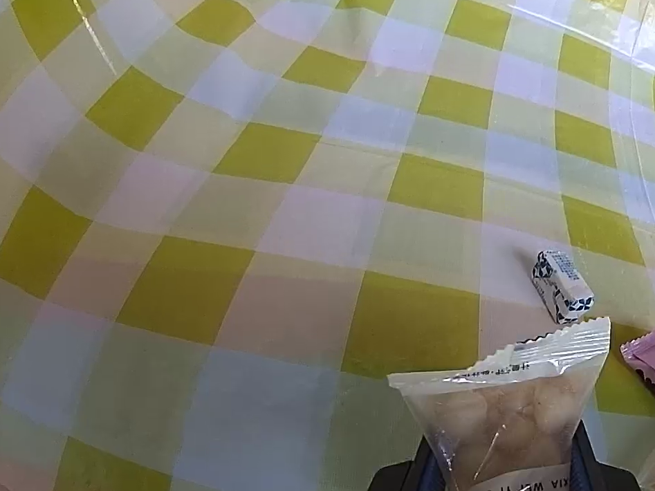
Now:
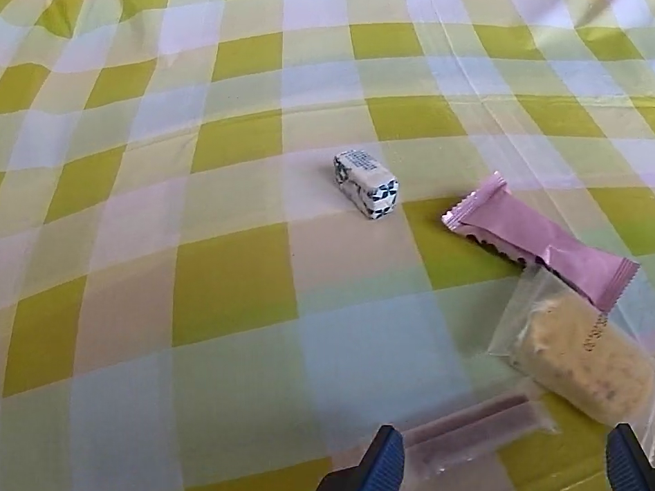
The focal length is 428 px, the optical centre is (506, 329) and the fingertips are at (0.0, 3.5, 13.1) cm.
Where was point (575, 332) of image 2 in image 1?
out of view
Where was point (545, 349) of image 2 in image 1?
out of view
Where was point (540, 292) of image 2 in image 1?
out of view
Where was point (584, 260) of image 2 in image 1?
out of view
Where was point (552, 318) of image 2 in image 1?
out of view
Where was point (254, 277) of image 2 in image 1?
[439, 338]
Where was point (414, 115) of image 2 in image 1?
[603, 229]
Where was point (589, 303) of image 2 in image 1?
out of view
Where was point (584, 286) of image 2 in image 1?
out of view
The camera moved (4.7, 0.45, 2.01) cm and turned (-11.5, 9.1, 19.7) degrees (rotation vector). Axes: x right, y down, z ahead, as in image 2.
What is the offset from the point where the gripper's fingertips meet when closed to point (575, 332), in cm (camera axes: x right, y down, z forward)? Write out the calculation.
Match in image 1: out of view, so can't triangulate
Depth by eye: about 16.4 cm
Right of the camera = (x - centre x) * depth / focal length = (575 - 506) * 16.4 / 428 = 2.6 cm
Down from the camera = (y - centre y) * depth / focal length = (332 - 329) * 16.4 / 428 = 0.1 cm
From the fingertips = (right, down, depth) - fingertips = (2.6, 0.1, 16.4) - (0.0, 3.5, 13.1) = (2.6, -3.4, 3.3) cm
If I closed now, would that point be between the fingertips? no
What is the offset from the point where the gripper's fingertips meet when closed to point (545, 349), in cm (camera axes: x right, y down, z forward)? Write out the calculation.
Match in image 1: out of view, so can't triangulate
Depth by eye: about 15.9 cm
Right of the camera = (x - centre x) * depth / focal length = (545 - 506) * 15.9 / 428 = 1.4 cm
Down from the camera = (y - centre y) * depth / focal length = (349 - 329) * 15.9 / 428 = 0.7 cm
From the fingertips = (right, down, depth) - fingertips = (1.4, 0.7, 15.9) - (0.0, 3.5, 13.1) = (1.4, -2.8, 2.8) cm
If I closed now, would that point be between the fingertips? no
